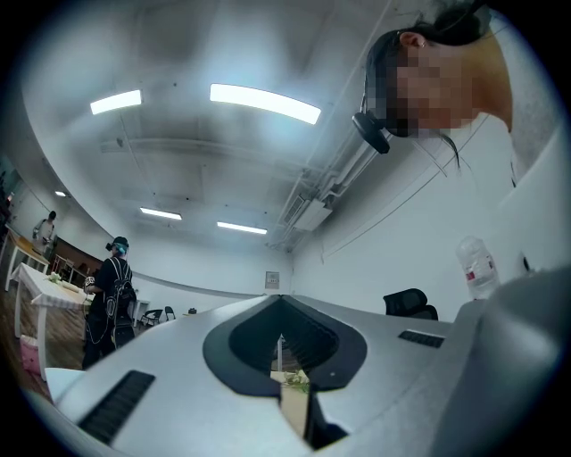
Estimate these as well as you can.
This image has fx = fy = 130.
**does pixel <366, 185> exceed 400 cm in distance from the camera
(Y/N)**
N

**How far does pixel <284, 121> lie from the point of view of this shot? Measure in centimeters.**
186.9 cm

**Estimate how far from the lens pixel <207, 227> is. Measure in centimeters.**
398.4 cm

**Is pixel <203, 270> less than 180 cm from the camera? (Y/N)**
N

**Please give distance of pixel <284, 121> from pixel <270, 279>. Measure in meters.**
4.402 m

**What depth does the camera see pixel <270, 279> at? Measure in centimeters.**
445.2 cm

